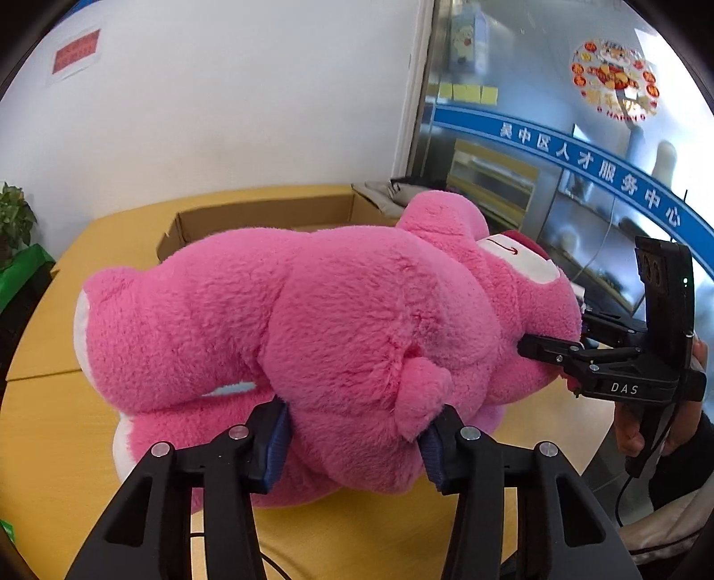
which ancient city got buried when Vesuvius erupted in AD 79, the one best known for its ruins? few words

Pompeii, in Italy

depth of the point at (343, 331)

about 9.0 cm

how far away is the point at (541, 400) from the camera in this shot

about 34.1 cm

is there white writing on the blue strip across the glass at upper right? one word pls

Yes

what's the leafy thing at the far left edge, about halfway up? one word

Plant

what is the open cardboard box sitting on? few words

The yellow wooden table

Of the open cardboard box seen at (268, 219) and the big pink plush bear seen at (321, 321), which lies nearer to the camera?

the big pink plush bear

